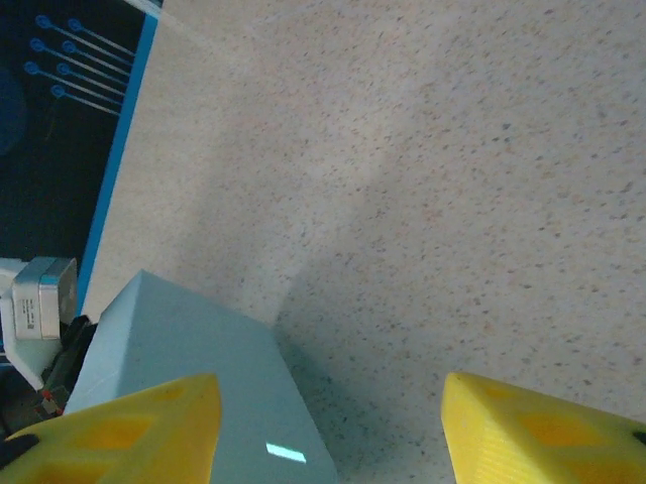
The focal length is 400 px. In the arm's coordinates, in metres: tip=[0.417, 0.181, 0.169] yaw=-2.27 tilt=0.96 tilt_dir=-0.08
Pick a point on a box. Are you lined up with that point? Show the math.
Box: pixel (192, 353)
Going straight down, the gripper lands at: (518, 370)
Error right in the image ≈ -0.147 m
Error up in the image ≈ 0.011 m
Image right, in the arm's axes = (cos(yaw), sin(yaw)) = (cos(-2.27), sin(-2.27)) = (-0.644, -0.765)
Image up, in the arm's axes = (-sin(yaw), cos(yaw)) = (0.765, -0.644)
Move = error right × image right + error up × image up = -0.147 × (-0.644, -0.765) + 0.011 × (0.765, -0.644) = (0.103, 0.105) m
Target = tip + move = (0.417, 0.181) + (0.103, 0.105) = (0.520, 0.286) m
Length of the move = √(0.103² + 0.105²) = 0.147 m
Lined up (within 0.02 m)? 0.147 ≥ 0.02, so no
